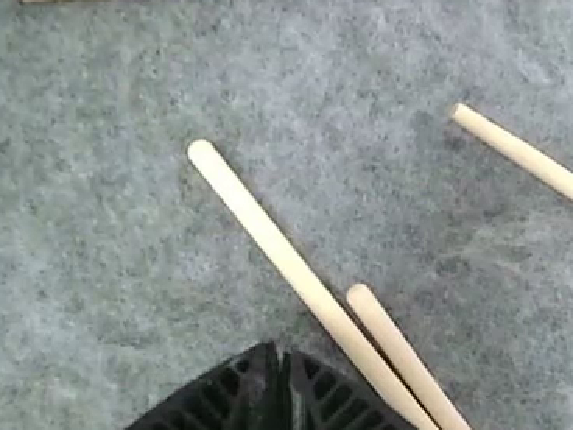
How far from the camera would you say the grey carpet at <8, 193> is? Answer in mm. ~141 millimetres.
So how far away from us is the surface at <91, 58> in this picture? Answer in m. ~0.152 metres.
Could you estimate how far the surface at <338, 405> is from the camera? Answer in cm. ~11.8 centimetres.
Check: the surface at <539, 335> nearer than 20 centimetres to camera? Yes.
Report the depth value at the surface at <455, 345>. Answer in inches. ~6.4 inches.
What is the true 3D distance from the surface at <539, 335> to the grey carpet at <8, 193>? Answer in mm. ~125 millimetres.
